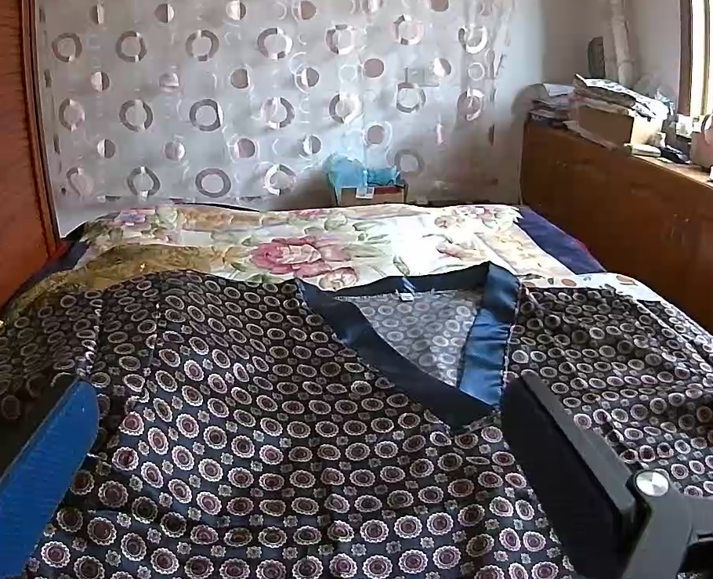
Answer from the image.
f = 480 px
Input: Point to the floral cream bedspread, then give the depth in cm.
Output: <311, 246>, 127 centimetres
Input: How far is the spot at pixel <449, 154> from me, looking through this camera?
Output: Around 216 centimetres
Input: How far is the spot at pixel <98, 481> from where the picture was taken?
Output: Around 21 centimetres
